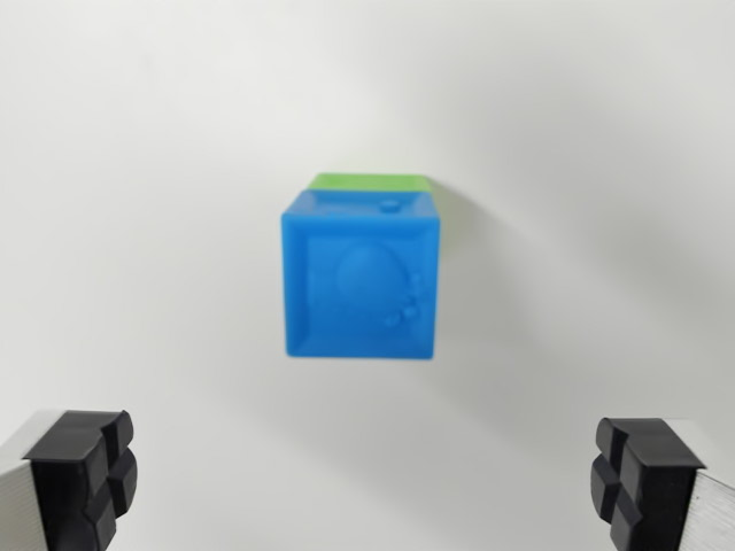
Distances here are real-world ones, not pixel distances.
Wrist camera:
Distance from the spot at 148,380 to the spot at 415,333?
189 mm
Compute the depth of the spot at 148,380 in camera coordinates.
328 mm
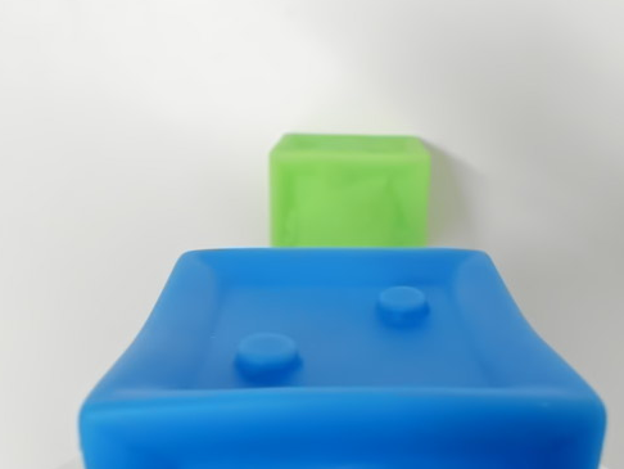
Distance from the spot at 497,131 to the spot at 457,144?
17 mm
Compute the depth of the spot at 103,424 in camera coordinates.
71 mm
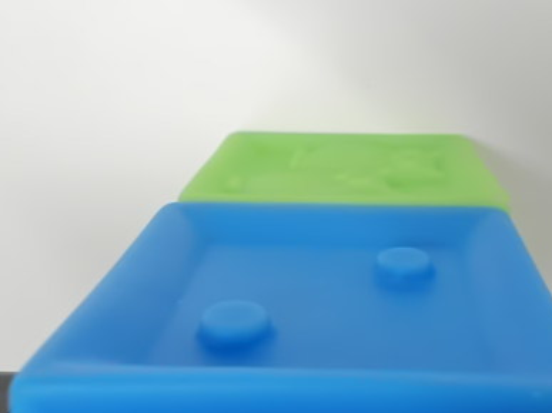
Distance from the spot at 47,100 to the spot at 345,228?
90 mm
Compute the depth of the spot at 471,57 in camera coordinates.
154 mm
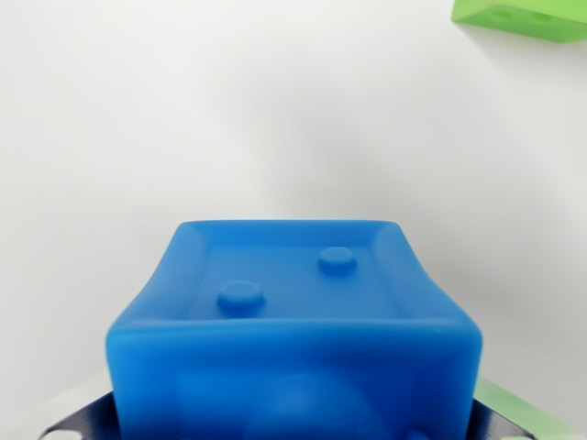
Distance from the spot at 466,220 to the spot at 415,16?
98 mm
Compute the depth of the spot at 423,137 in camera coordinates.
218 mm
